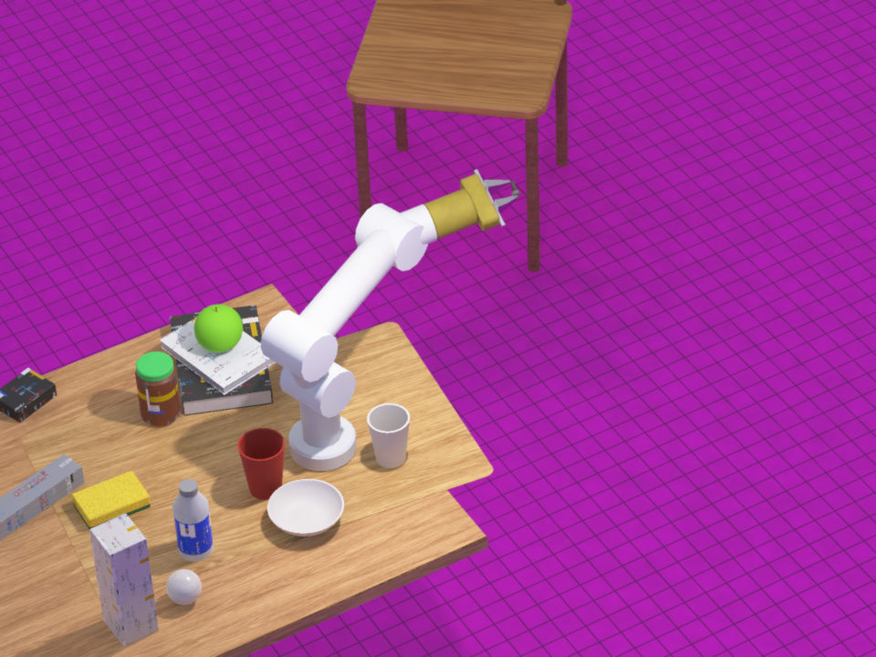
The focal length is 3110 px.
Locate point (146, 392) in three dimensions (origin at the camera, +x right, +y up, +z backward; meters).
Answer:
(-0.493, -0.109, -5.248)

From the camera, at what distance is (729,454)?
21.269 feet

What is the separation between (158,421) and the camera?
5.287 metres

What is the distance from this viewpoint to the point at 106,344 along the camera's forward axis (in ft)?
22.332

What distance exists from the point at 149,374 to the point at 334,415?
1.091 ft

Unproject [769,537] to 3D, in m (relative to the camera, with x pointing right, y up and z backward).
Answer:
(0.673, -0.425, -6.299)

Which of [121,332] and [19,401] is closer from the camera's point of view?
[19,401]

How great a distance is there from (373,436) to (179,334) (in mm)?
451

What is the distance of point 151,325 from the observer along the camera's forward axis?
22.471 feet

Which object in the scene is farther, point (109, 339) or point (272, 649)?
point (109, 339)

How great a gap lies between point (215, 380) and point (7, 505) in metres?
0.431

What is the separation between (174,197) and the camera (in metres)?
7.180

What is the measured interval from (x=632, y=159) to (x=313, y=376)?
233.2 cm

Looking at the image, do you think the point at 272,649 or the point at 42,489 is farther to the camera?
the point at 272,649

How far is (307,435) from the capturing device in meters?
5.190

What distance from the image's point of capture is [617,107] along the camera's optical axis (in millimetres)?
7377

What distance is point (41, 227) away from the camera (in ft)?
23.341
